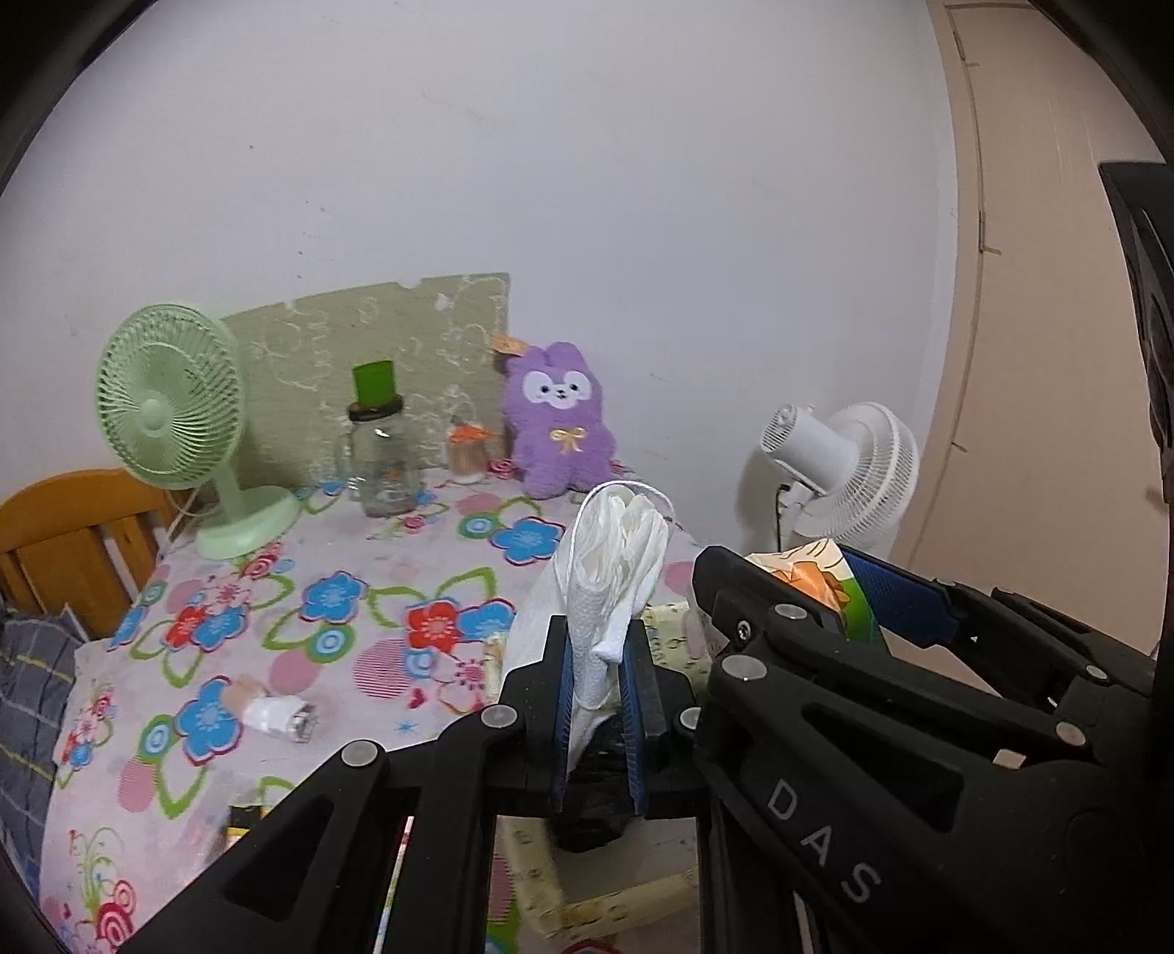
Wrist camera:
**Can you tell whether the purple plush rabbit is broader than 28 cm?**
No.

**Looking at this photo, is the green lid or the small orange-topped holder farther from where the picture was taken?**
small orange-topped holder

**So which is further, the pack or the floral tablecloth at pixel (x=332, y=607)?**
floral tablecloth

